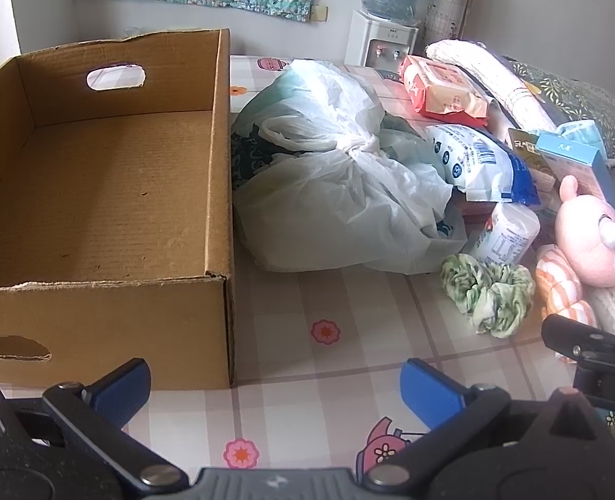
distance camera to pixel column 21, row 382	7.8 in
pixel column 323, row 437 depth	8.8 in
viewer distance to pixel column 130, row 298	5.9 in
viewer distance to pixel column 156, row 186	14.2 in
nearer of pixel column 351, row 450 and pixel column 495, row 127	Pixel column 351, row 450
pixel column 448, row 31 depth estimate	68.5 in
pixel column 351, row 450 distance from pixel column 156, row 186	11.6 in
